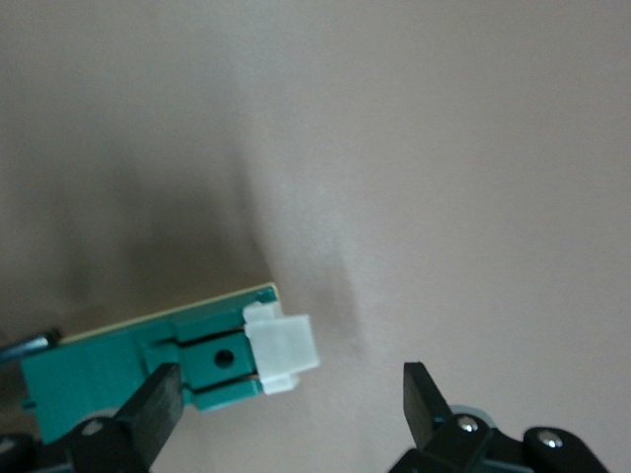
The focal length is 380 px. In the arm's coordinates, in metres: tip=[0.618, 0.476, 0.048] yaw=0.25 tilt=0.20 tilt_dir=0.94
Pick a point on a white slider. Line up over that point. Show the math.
White slider: at (281, 353)
Where the gripper would land: (292, 376)
Offset right in the image ≈ -0.005 m
Offset up in the image ≈ 0.010 m
Image right, in the arm's axes = (cos(yaw), sin(yaw)) = (cos(0.25), sin(0.25)) = (0.969, 0.247)
Image up, in the arm's axes = (-sin(yaw), cos(yaw)) = (-0.247, 0.969)
Move = offset right * image right + offset up * image up = -0.005 * (0.969, 0.247) + 0.010 * (-0.247, 0.969) = (-0.007, 0.008) m
Goal = tip + move = (0.618, 0.476) + (-0.007, 0.008) = (0.611, 0.484) m
Distance to move = sqrt((-0.007)^2 + 0.008^2) = 0.011 m
Already lined up (within 0.02 m)? 0.011 < 0.02, so yes
